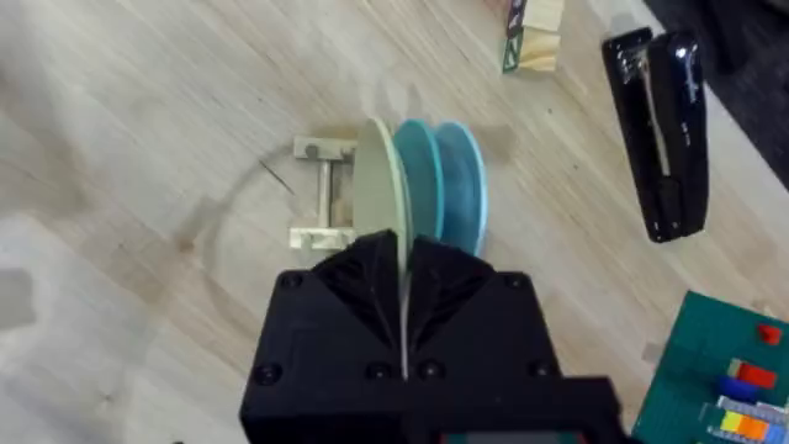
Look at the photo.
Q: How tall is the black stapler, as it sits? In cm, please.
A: 6.1 cm
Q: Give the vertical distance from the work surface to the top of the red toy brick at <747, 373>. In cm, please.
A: 2.5 cm
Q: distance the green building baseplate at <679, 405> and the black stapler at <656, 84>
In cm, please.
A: 30.7 cm
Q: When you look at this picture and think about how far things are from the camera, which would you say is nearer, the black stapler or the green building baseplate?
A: the black stapler
